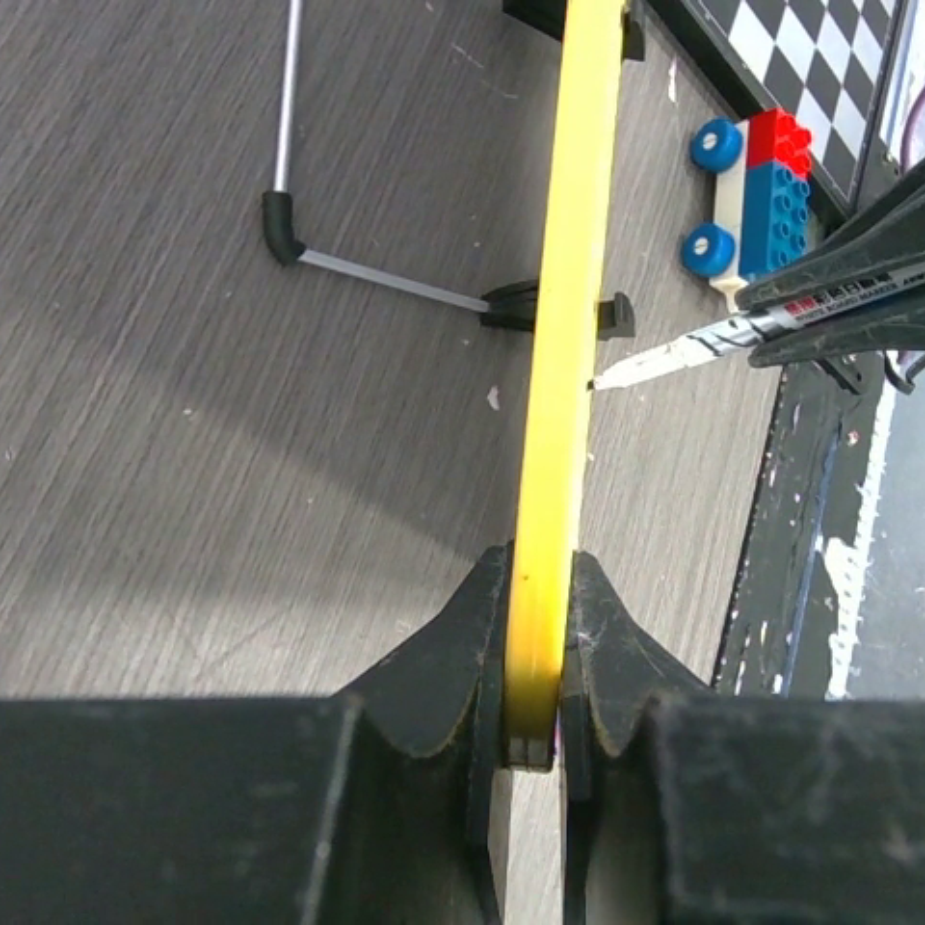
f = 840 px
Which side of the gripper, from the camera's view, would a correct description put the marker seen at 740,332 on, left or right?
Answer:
Right
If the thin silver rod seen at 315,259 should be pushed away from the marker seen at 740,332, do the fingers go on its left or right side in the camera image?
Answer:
Right
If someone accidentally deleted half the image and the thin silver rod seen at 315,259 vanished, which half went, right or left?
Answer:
Left
